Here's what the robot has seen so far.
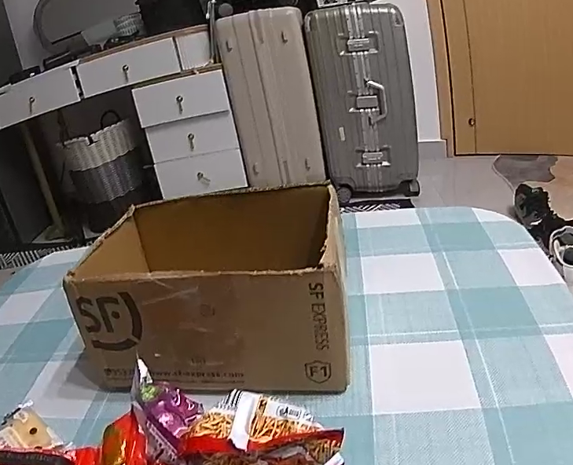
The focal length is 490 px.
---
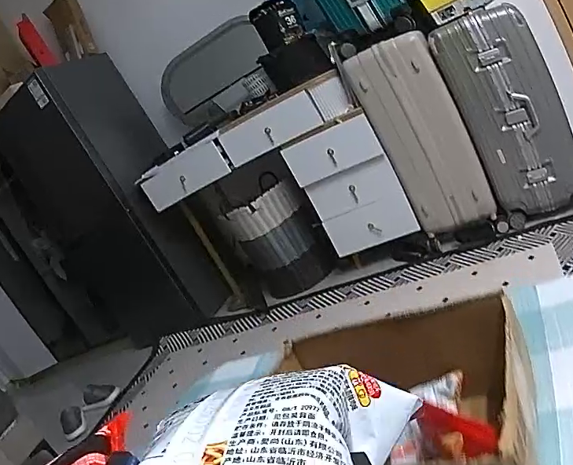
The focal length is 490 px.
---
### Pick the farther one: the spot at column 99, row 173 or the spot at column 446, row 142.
The spot at column 99, row 173.

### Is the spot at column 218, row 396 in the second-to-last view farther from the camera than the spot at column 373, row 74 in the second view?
No.

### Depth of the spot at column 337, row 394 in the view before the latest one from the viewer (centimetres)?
Approximately 38.3 cm.

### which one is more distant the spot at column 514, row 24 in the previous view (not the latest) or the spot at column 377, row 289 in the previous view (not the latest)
The spot at column 514, row 24 in the previous view (not the latest).

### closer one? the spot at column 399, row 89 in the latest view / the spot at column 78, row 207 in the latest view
The spot at column 399, row 89 in the latest view.

